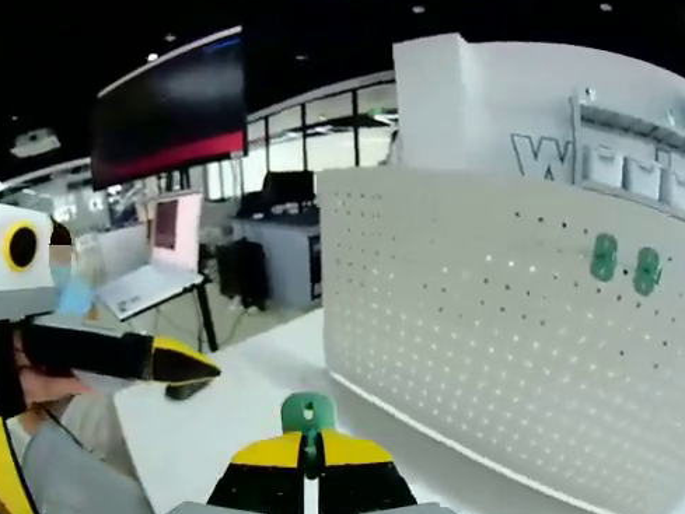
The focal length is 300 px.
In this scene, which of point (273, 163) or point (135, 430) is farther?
point (273, 163)

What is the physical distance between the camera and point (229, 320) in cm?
244.1

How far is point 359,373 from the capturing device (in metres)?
0.480

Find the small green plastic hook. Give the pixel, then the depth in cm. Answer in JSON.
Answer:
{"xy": [307, 413], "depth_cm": 11.8}

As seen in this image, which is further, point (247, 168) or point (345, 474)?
point (247, 168)

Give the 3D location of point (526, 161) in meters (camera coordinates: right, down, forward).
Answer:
(1.620, -0.878, 2.163)

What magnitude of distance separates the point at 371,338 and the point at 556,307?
0.278 meters

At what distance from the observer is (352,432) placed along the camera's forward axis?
39.6cm

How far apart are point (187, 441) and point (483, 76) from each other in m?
3.143

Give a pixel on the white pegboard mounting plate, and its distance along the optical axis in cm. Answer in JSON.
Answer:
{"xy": [516, 353], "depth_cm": 28.2}

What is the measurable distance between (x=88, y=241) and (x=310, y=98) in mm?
4111

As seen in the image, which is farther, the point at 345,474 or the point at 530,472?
the point at 530,472

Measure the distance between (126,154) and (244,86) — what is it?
1.343ft

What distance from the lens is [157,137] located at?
624mm

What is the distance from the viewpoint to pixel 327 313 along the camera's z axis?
1.671ft

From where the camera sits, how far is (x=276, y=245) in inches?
101.14

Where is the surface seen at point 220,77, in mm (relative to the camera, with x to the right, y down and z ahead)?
(-267, -433, 563)

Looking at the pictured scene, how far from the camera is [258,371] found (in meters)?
0.543

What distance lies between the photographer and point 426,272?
35.6 cm
